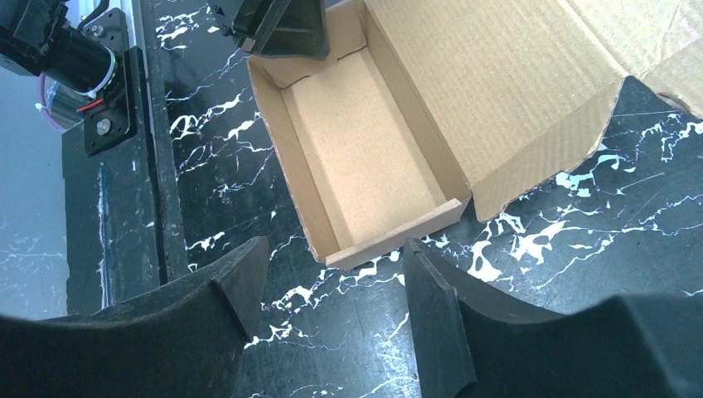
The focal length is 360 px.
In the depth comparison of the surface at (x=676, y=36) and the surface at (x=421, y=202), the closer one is the surface at (x=676, y=36).
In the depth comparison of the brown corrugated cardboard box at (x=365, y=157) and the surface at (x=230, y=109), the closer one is the brown corrugated cardboard box at (x=365, y=157).
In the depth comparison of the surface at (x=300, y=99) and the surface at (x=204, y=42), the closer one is the surface at (x=300, y=99).
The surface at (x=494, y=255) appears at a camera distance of 24.5 centimetres.
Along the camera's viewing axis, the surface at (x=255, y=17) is 22.0 centimetres out.
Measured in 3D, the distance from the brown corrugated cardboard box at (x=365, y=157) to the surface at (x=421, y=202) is 6.0 centimetres.
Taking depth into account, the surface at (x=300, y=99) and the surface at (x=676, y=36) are 25.8 centimetres apart.
